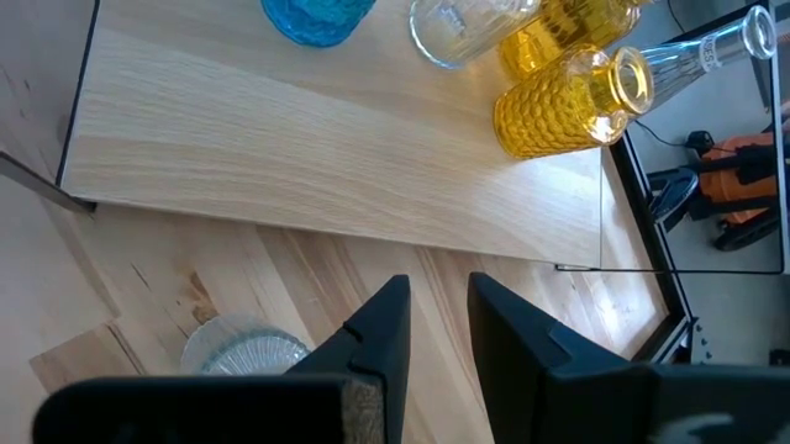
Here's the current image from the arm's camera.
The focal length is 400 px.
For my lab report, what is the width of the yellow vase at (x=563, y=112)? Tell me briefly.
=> Roughly 6.3 cm.
